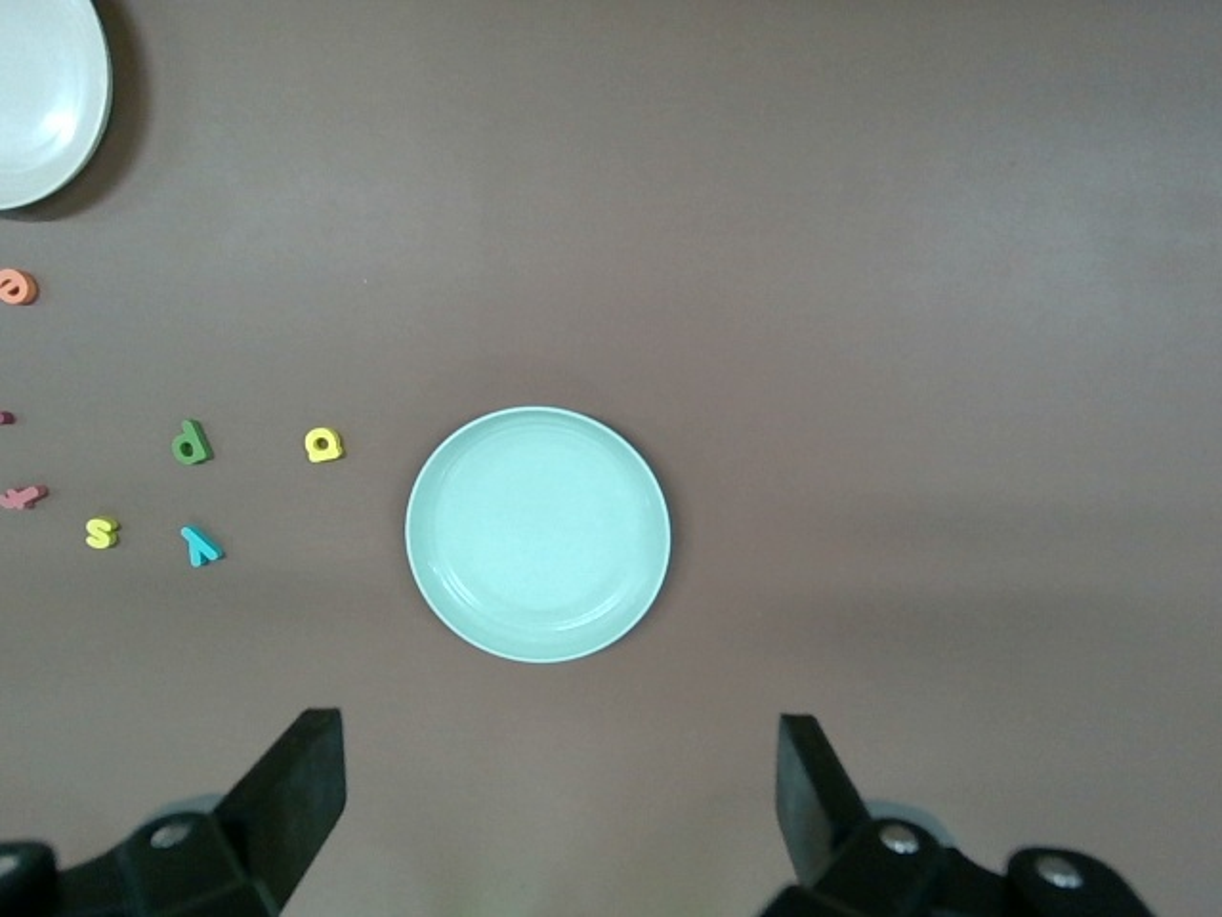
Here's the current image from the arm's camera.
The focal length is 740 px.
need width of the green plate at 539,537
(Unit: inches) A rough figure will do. 8in
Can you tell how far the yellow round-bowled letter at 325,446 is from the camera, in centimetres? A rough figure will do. 57cm
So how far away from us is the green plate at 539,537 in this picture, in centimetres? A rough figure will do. 57cm
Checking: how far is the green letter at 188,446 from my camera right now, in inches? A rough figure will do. 23in
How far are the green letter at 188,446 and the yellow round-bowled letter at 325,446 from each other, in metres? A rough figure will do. 0.11m
